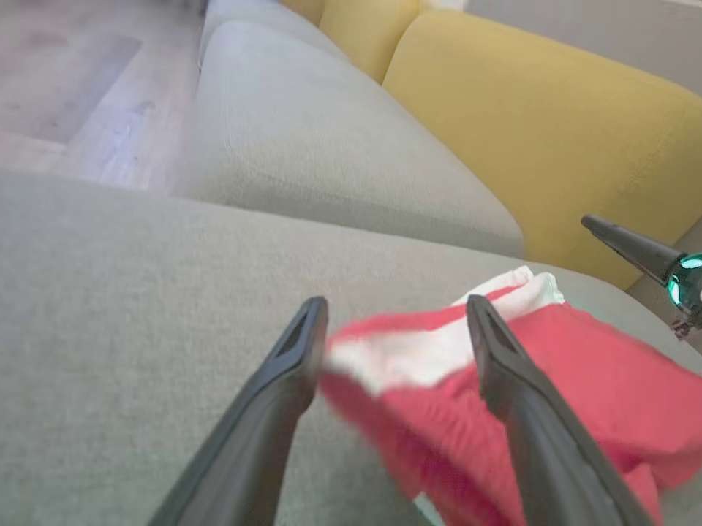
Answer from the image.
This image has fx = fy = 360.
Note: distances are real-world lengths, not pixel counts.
[request] dist point (312, 163) to point (289, 231)? Roughly is fine.
[reply] Roughly 22 centimetres
[request] Would point (312, 163) be farther from the viewpoint than point (692, 59)?
[reply] No
[request] At what distance from the camera does point (323, 115) appear? Roughly is fine.
[reply] Roughly 61 centimetres
